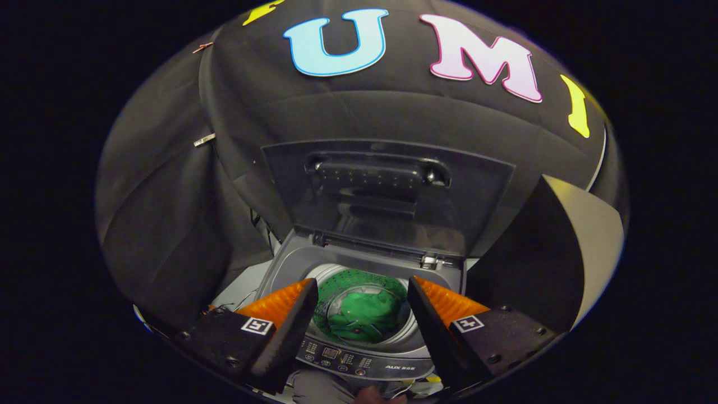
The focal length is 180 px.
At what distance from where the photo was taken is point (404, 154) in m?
0.201

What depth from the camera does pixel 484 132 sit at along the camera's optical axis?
0.394m

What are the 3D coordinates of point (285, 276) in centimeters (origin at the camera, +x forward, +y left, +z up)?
(34.5, 17.0, -16.6)

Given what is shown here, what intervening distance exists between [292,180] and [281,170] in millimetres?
28

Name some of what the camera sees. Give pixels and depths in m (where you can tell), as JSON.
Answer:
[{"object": "top-loading washing machine", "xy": [291, 264], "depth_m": 0.361}, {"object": "hinged lid", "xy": [386, 191], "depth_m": 0.241}, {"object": "drum", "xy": [359, 280]}, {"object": "green garment", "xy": [364, 313]}, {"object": "control panel", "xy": [359, 359]}]

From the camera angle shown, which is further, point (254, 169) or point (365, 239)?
point (254, 169)

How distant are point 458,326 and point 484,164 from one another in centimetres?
17.7

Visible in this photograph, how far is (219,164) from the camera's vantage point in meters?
0.676

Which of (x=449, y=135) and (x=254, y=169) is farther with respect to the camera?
(x=254, y=169)

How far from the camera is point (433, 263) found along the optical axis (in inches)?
12.11

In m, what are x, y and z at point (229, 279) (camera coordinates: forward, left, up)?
(1.091, 1.101, -0.655)

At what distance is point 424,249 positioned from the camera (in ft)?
1.031

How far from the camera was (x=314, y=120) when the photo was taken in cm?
50.6

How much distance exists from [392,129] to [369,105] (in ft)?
0.341

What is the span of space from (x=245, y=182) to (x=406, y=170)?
0.892m

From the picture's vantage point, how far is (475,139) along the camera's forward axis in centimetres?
42.3

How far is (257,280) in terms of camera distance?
117.7 cm

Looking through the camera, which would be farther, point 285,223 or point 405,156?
point 285,223
